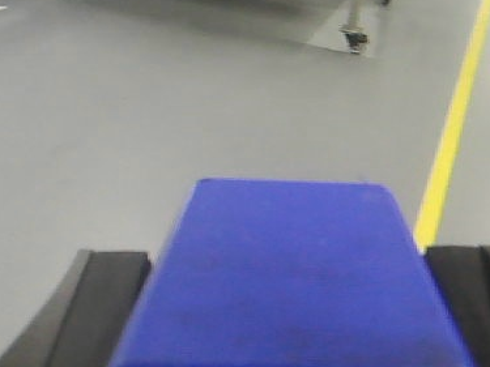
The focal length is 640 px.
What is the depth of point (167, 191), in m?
1.785
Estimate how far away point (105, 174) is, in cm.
183.4
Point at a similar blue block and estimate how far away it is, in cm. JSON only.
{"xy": [290, 327], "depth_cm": 8.2}
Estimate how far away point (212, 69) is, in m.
2.430
